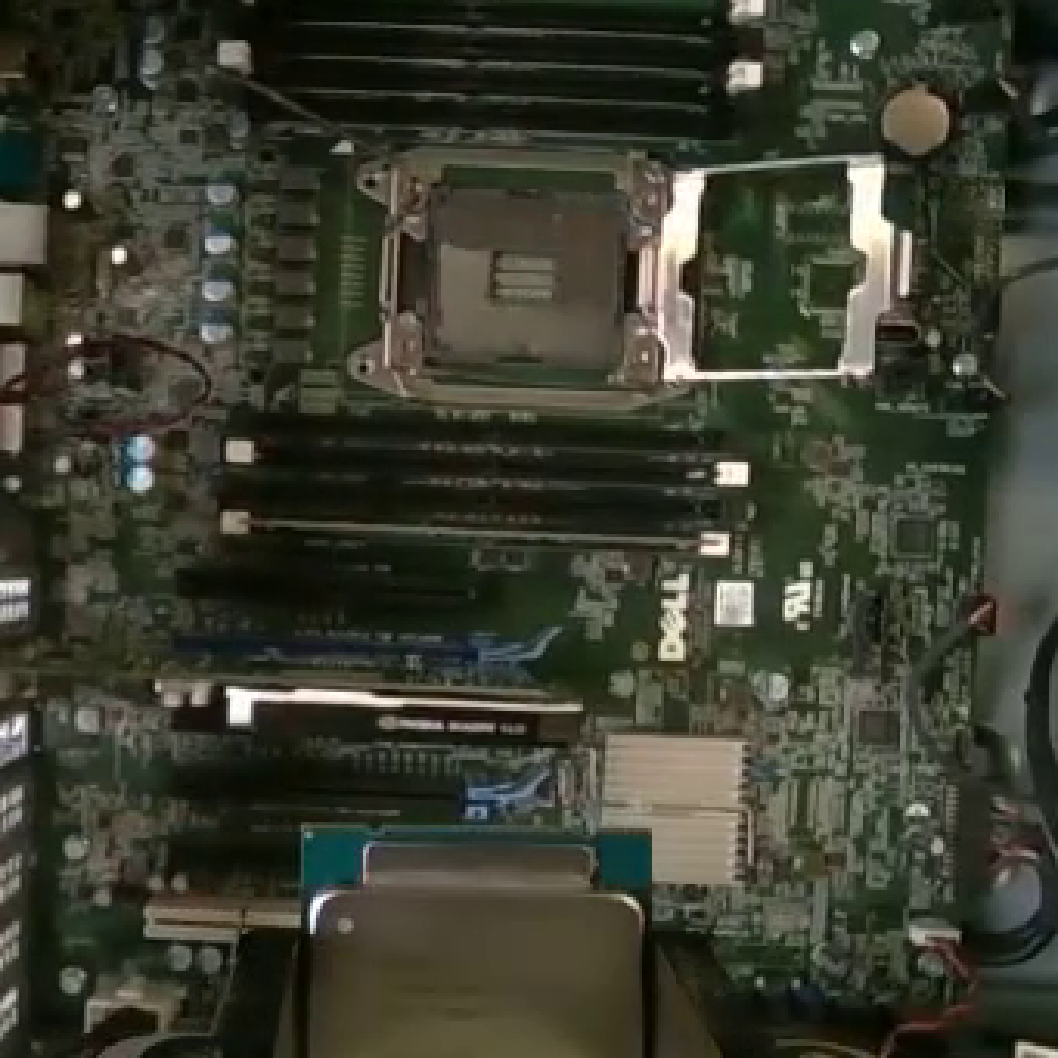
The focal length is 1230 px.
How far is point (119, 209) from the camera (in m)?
0.37
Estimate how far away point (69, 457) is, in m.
0.37
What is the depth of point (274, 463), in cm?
36.3
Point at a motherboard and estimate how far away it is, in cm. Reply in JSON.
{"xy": [513, 398], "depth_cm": 37.0}
